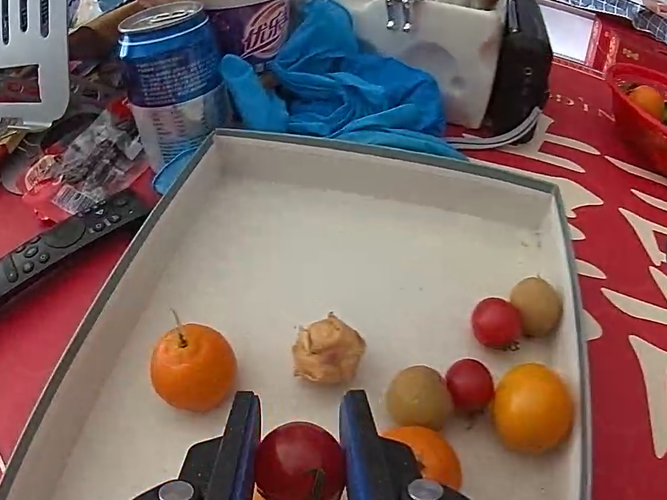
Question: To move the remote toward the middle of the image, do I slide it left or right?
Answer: Right

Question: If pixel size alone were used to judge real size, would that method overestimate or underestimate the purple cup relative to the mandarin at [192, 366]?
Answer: Underestimate

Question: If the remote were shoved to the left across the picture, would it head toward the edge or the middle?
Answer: The edge

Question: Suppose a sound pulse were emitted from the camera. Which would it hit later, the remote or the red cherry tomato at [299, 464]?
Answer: The remote

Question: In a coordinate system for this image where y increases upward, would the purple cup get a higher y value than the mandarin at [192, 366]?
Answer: Yes

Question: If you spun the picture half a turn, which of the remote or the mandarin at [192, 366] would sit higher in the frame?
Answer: The mandarin

